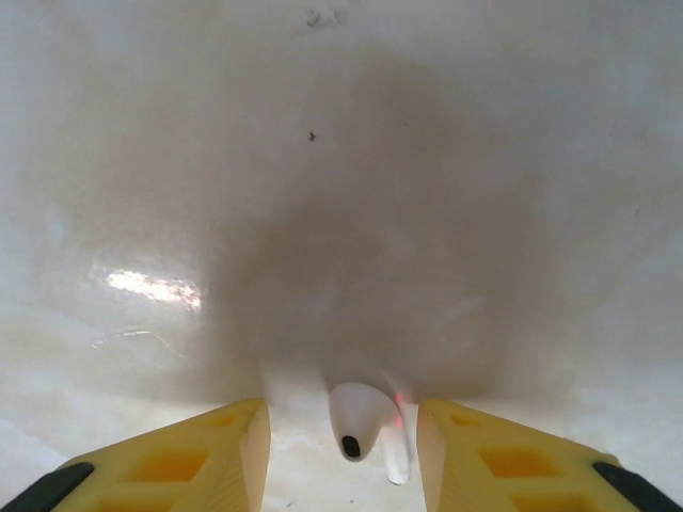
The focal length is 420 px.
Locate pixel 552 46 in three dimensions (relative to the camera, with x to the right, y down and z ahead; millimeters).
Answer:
(38, -38, 74)

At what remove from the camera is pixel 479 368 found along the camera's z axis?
97mm

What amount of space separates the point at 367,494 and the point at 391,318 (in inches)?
2.07

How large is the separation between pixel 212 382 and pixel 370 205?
0.06 meters

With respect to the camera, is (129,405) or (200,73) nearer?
(200,73)

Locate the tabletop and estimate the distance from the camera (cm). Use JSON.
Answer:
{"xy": [321, 160], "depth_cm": 8.1}

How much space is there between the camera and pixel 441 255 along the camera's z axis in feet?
0.29

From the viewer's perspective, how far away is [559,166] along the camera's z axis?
0.268ft

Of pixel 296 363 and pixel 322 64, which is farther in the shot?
pixel 296 363

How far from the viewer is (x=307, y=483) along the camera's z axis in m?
0.11

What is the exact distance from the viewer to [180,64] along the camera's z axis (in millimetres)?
75

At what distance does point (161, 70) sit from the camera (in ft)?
0.25

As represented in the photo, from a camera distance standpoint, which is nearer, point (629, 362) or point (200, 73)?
point (200, 73)

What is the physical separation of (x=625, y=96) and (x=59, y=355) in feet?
0.43

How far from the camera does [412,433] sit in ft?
0.34

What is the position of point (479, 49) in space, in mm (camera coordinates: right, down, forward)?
(25, -38, 75)

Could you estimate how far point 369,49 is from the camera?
0.244 feet

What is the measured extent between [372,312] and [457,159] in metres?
0.04
